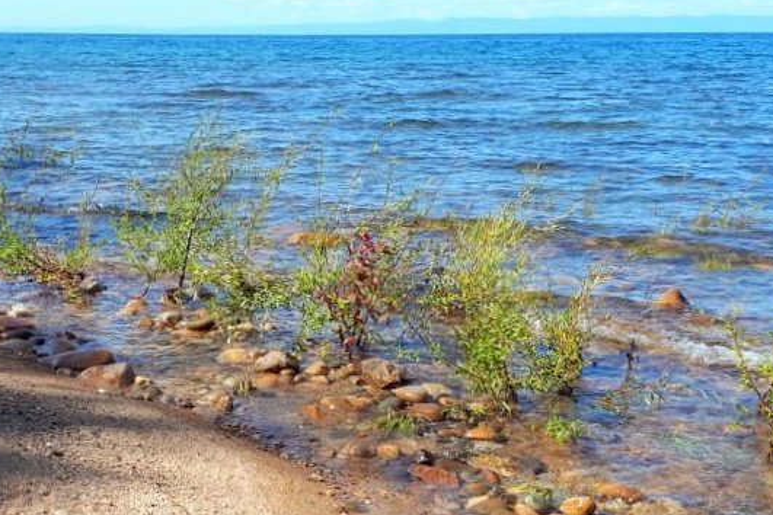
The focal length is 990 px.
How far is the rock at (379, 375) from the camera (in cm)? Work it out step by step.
Edge pixels: (358, 369), (406, 380)
Real span ≈ 35.2 cm
Span in pixels = √((406 - 358)² + (380 - 369)²) = 49 px
Depth = focal length × real span / span in pixels = 990 × 35.2 / 49 = 711.2 cm
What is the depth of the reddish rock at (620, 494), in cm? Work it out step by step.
Edge pixels: (595, 489), (644, 497)
Real span ≈ 28.0 cm
Span in pixels = √((644 - 595)² + (497 - 489)²) = 50 px
Depth = focal length × real span / span in pixels = 990 × 28.0 / 50 = 554.4 cm
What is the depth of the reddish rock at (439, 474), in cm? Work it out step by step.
Edge pixels: (411, 470), (461, 481)
Real span ≈ 29.6 cm
Span in pixels = √((461 - 411)² + (481 - 470)²) = 51 px
Depth = focal length × real span / span in pixels = 990 × 29.6 / 51 = 574.6 cm
